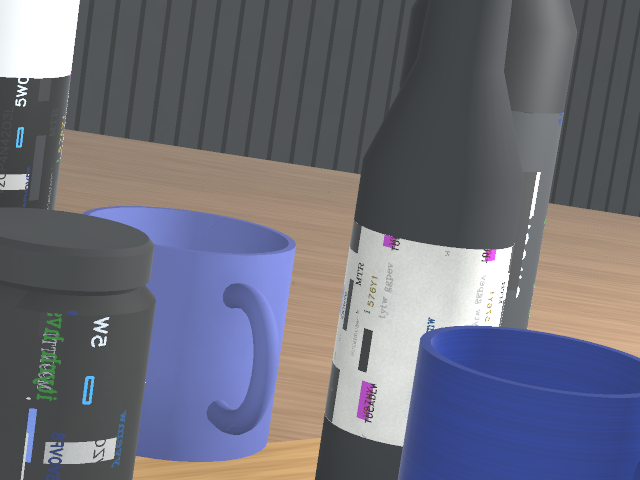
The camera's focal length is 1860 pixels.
Prompt: In three-dimensional space, how far apart are the surface at 35,449 and the surface at 528,397?
Response: 18cm

Prompt: In terms of depth, which comes first from the camera: the surface at 515,324 or the surface at 322,212?
Response: the surface at 515,324

Prompt: So which is further, the surface at 413,112 or the surface at 528,397?
Response: the surface at 413,112

Prompt: How far into the scene is the surface at 277,448, counting from the camera?
Response: 78cm

Prompt: The surface at 515,324 is how far from the surface at 413,112?
Response: 20cm

Prompt: Find the distance between the surface at 421,241 and the camera.
Response: 66cm

